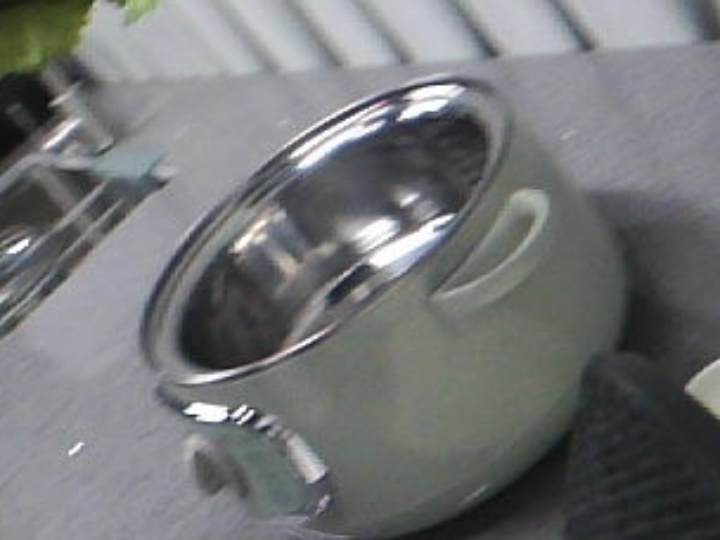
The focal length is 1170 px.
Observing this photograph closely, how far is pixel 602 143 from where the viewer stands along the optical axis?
2.744ft

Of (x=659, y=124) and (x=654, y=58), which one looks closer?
(x=659, y=124)

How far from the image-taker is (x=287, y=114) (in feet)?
4.069

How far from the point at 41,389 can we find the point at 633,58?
57.7 cm

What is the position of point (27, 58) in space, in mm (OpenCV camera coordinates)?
(-113, -72, 388)

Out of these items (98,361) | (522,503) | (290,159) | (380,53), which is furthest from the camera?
(380,53)

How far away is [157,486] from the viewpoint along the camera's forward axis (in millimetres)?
803

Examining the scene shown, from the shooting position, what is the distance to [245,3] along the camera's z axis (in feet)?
4.165

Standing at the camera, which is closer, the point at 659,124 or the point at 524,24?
the point at 659,124

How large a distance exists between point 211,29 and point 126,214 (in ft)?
0.834

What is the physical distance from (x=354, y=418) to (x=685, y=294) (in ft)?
0.729

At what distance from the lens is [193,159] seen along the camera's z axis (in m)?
1.324

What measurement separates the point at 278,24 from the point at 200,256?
0.633 metres

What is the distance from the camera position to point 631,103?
2.818ft

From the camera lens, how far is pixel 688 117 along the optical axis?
801 mm

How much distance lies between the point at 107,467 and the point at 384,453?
1.253ft

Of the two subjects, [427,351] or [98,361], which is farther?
[98,361]

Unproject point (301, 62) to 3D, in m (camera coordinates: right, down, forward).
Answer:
(-0.064, -0.232, 1.302)

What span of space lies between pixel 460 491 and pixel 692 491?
46.2cm

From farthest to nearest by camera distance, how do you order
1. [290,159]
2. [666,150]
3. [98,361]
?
1. [98,361]
2. [666,150]
3. [290,159]

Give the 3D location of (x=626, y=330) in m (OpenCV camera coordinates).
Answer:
(0.143, 0.032, 0.652)

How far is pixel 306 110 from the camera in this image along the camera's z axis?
1.223m

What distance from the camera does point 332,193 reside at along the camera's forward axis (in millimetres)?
706
